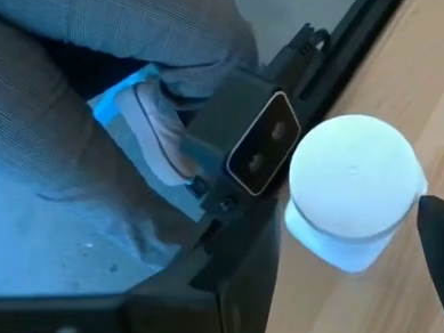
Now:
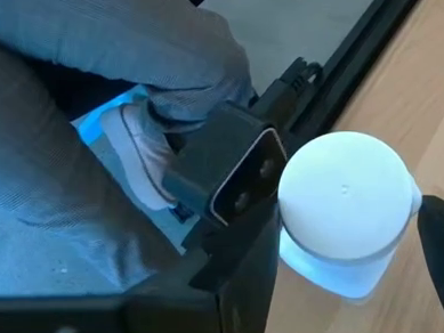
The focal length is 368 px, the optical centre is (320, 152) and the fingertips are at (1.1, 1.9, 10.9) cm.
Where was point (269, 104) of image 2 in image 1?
[279, 68]
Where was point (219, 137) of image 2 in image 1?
[231, 100]
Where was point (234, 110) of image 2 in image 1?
[244, 74]
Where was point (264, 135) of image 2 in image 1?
[274, 98]
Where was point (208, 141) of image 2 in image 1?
[220, 104]
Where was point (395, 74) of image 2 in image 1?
[403, 39]
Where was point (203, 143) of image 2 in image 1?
[216, 105]
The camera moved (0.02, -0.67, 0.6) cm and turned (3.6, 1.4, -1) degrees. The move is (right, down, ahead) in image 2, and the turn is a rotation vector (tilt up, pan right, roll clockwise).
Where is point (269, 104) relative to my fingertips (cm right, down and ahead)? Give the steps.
In image 1: (279, 68)
Lens distortion: small
Without the rotation = (279, 68) rotated by (-3.6, -1.4, 1) degrees = (272, 91)
Shift in y = 91 − 104 = -13 px
Pixels from centre = 91 − 152 = -61 px
Depth = (focal length × move down − pixels from centre × move ahead) / shift = (368 × (-0.67) − (-61) × 0.6) / (-13) = (-246.56 − (-36.6)) / (-13) = -209.96 / (-13) = 16.2 cm
Right of the camera = (x − centre x) × depth / focal length = (269 − 320) × 16.2 / 368 = -2.2 cm
Down from the camera = (y − centre y) × depth / focal length = (104 − 152) × 16.2 / 368 = -2.1 cm
Offset = (right, down, depth) − fingertips = (-2.2, -2.1, 16.2) − (1.1, 1.9, 10.9) = (-3.3, -4.0, 5.3) cm
Between the fingers? no
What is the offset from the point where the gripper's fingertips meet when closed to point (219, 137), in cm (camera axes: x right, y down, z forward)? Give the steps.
In image 1: (231, 100)
Lens distortion: small
Without the rotation = (231, 100) rotated by (-3.6, -1.4, 1) degrees = (223, 122)
Shift in y = 122 − 137 = -15 px
Pixels from centre = 122 − 152 = -30 px
Depth = (focal length × move down − pixels from centre × move ahead) / shift = (368 × (-0.67) − (-30) × 0.6) / (-15) = (-246.56 − (-18)) / (-15) = -228.56 / (-15) = 15.2 cm
Right of the camera = (x − centre x) × depth / focal length = (219 − 320) × 15.2 / 368 = -4.2 cm
Down from the camera = (y − centre y) × depth / focal length = (137 − 152) × 15.2 / 368 = -0.6 cm
Offset = (right, down, depth) − fingertips = (-4.2, -0.6, 15.2) − (1.1, 1.9, 10.9) = (-5.3, -2.5, 4.3) cm
Between the fingers? no
